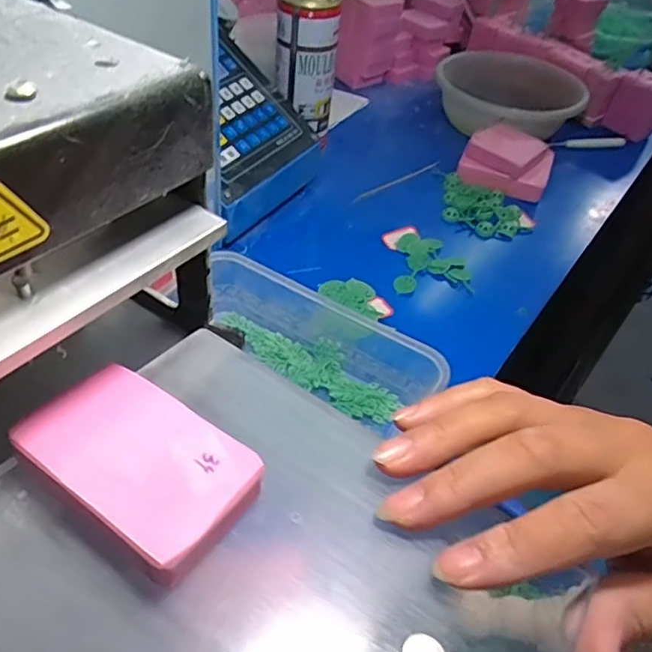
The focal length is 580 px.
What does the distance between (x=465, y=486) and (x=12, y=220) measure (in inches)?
5.73

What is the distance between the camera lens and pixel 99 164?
0.154 meters

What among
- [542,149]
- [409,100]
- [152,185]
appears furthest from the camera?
[409,100]

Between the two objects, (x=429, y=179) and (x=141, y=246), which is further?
(x=429, y=179)

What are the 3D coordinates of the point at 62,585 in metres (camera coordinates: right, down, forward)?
(-0.075, 0.074, 0.160)

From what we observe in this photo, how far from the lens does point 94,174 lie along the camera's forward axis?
0.505ft

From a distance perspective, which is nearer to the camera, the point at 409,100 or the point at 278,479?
the point at 278,479

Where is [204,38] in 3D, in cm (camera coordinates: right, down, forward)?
(-8.1, -19.2, 39.3)

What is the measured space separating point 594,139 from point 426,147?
22.5cm

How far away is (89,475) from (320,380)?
27.4 cm

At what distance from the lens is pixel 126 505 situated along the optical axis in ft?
0.531

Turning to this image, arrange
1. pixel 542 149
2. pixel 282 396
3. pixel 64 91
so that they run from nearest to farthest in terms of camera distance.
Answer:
1. pixel 64 91
2. pixel 282 396
3. pixel 542 149

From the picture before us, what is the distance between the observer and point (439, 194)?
64.8cm

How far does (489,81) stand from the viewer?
32.70 inches

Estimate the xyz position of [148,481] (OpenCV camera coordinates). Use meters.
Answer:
(-0.053, 0.046, 0.169)

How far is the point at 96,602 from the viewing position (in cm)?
15.7

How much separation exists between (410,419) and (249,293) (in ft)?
0.886

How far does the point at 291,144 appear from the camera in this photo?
1.928 feet

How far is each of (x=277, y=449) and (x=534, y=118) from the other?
0.620 metres

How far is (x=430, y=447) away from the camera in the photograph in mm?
196

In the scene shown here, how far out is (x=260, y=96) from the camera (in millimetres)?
585

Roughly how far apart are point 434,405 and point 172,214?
0.123 meters

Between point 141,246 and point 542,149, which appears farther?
point 542,149
